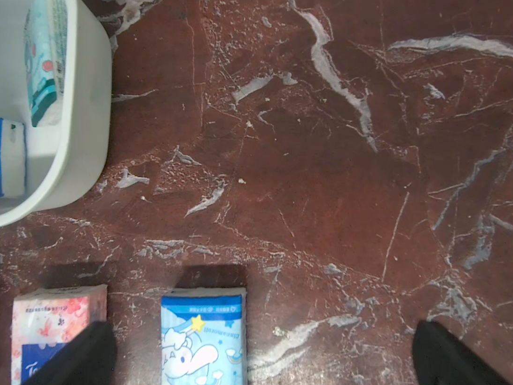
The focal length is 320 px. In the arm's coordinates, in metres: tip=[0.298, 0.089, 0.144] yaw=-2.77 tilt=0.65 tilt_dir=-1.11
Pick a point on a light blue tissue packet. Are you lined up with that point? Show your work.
Light blue tissue packet: pixel (202, 322)
Where the gripper would land if lowered vertically: (275, 268)
Offset right in the picture: about -0.045 m
Offset up in the picture: about -0.028 m
Picture right, in the arm's axes = (cos(yaw), sin(yaw)) = (cos(-2.77), sin(-2.77)) = (-0.932, -0.363)
Picture up, in the arm's axes = (-sin(yaw), cos(yaw)) = (0.363, -0.932)
Move = offset right * picture right + offset up * picture up = -0.045 * (-0.932, -0.363) + (-0.028) * (0.363, -0.932) = (0.032, 0.042) m
New position = tip + move = (0.298, 0.089) + (0.032, 0.042) = (0.330, 0.131) m
Distance to move = sqrt(0.032^2 + 0.042^2) = 0.053 m
Lined up (within 0.02 m)? 0.053 >= 0.02, so no
